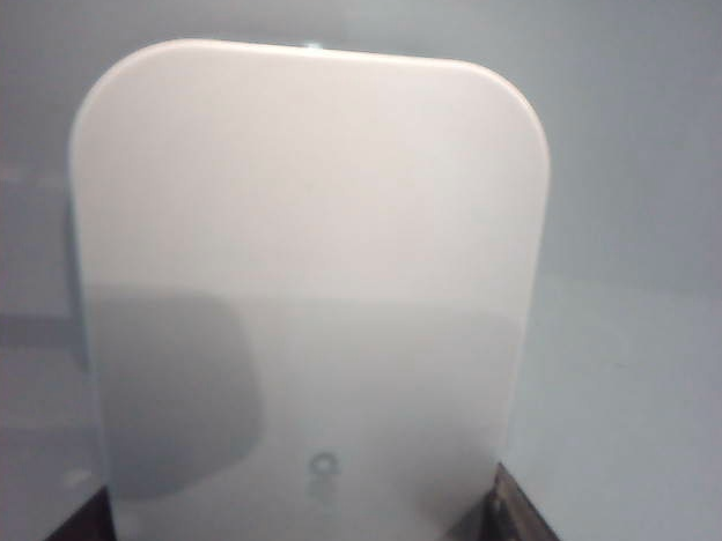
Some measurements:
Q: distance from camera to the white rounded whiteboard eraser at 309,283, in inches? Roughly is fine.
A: 3 in.
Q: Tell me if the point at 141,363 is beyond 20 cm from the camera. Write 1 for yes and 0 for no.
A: 0
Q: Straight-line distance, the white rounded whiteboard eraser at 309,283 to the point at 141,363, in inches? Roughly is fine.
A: 1 in.
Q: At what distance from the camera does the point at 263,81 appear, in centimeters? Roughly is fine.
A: 7 cm.
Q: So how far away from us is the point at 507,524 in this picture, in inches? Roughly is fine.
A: 3 in.
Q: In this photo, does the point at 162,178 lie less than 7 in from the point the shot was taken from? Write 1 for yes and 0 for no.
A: 1
